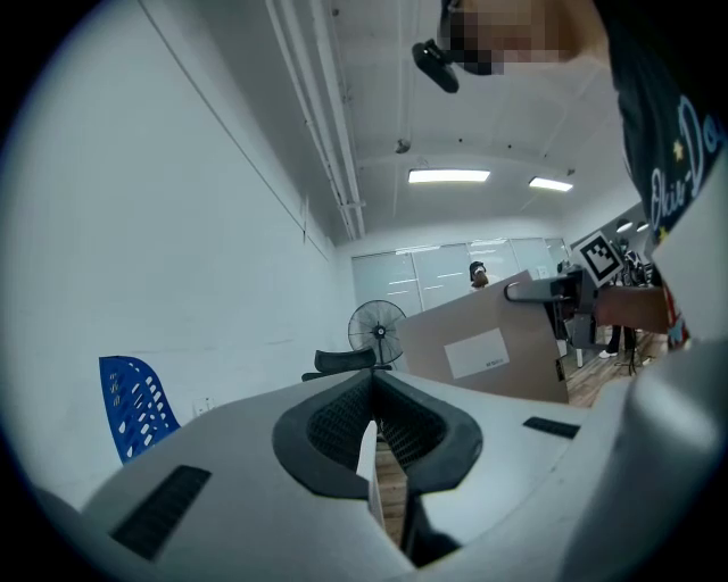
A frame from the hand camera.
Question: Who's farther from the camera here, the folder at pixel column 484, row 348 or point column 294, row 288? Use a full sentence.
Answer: When the folder at pixel column 484, row 348 and point column 294, row 288 are compared by camera distance, the farther is point column 294, row 288.

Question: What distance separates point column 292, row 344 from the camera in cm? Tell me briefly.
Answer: The scene depth at point column 292, row 344 is 121.0 centimetres.

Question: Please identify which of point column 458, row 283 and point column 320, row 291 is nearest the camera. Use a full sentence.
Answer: Point column 458, row 283 and point column 320, row 291 differ in depth, and the closer of them is point column 320, row 291.

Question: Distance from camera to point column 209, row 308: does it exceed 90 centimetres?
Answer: no

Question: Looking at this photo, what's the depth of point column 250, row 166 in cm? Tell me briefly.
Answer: Point column 250, row 166 sits 83.0 centimetres from the camera.

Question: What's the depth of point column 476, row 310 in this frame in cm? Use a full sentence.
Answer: The photo places point column 476, row 310 at a depth of 23.7 centimetres.

